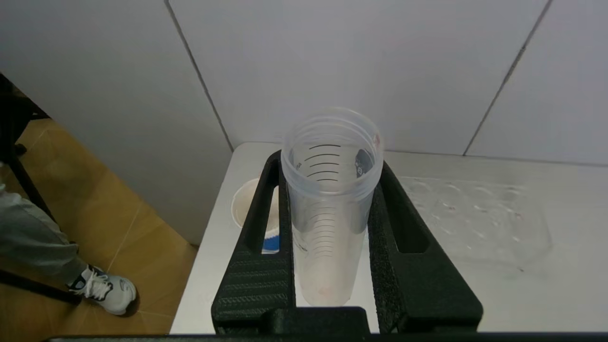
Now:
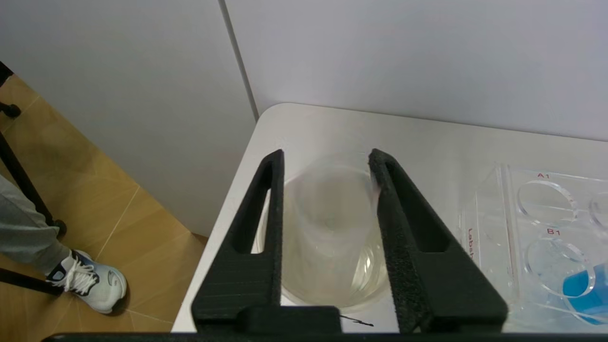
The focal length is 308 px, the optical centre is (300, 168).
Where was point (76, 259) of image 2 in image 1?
[92, 271]
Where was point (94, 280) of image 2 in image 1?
[109, 287]
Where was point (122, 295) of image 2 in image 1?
[134, 298]
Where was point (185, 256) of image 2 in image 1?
[184, 262]
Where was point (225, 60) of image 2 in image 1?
[209, 119]
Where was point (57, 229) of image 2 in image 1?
[77, 246]
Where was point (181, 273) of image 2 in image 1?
[182, 276]
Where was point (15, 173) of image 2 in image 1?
[36, 202]
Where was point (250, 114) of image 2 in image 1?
[225, 146]
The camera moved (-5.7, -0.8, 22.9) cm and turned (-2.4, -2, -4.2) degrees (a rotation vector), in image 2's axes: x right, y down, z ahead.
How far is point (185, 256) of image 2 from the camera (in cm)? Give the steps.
Same point in image 1: (184, 262)
Lens distortion: small
Corrected for the turn = (184, 262) rotated by (2.4, 2, 4.2) degrees = (191, 239)
Disparity in y = 239 − 256 = -17 px
Pixels from centre = 239 − 168 = 71 px
Depth = (focal length × move down − pixels from centre × move ahead) ÷ disparity = (308 × (-0.8) − 71 × 22.9) ÷ (-17) = (-246.4 − 1625.9) ÷ (-17) = -1872.3 ÷ (-17) = 110.1 cm
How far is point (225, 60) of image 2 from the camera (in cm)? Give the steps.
Same point in image 1: (209, 119)
Lens distortion: small
Corrected for the turn = (209, 119) rotated by (2.4, 2, 4.2) degrees = (224, 100)
Disparity in y = 100 − 60 = 40 px
Pixels from centre = 100 − 168 = -68 px
Depth = (focal length × move down − pixels from centre × move ahead) ÷ disparity = (308 × (-0.8) − (-68) × 22.9) ÷ 40 = (-246.4 − (-1557.2)) ÷ 40 = 1310.8 ÷ 40 = 32.8 cm
